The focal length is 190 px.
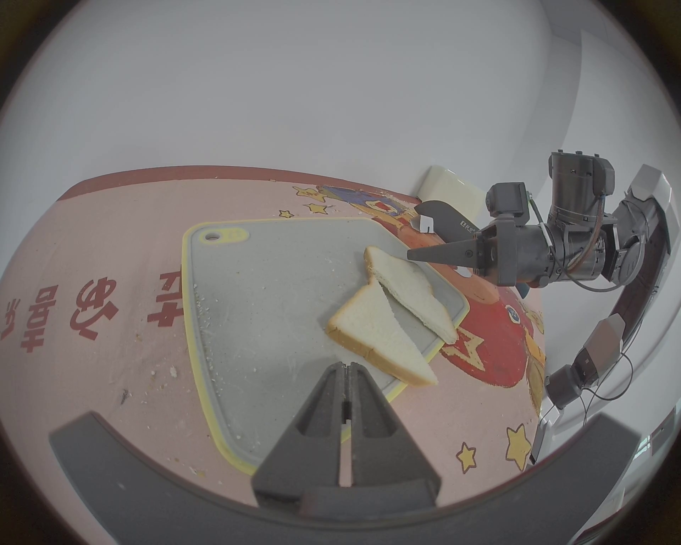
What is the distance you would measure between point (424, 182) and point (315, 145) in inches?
18.82

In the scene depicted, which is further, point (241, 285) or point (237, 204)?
point (237, 204)

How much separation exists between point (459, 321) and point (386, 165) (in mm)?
547

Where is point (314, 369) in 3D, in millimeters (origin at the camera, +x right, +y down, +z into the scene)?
(-15, 54, 95)

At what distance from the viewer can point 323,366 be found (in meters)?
0.098

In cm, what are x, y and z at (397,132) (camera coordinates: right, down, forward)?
(17.1, -43.1, 47.7)

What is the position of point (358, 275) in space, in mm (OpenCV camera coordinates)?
(15, 3, 171)

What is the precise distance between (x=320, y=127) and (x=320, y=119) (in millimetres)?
19

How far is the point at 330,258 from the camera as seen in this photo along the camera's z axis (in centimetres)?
17.9

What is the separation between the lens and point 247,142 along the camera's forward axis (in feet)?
1.045

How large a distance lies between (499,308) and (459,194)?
0.530 metres

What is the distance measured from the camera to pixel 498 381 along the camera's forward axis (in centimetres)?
12.3

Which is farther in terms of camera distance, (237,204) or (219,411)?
(237,204)

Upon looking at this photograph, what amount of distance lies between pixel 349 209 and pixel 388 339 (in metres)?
0.256

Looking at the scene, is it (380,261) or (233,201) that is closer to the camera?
(380,261)

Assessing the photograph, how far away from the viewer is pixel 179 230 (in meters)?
0.140

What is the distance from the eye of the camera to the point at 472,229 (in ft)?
1.001

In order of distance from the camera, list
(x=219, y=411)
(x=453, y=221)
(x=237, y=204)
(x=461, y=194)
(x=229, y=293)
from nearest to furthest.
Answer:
(x=219, y=411), (x=229, y=293), (x=237, y=204), (x=453, y=221), (x=461, y=194)

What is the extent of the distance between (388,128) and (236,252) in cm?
56.0

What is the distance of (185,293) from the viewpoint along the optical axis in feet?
0.321

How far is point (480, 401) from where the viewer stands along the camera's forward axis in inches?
4.12

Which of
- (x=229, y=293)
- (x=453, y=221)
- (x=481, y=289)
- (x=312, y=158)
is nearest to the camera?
(x=229, y=293)

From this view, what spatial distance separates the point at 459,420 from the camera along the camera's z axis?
0.091 meters
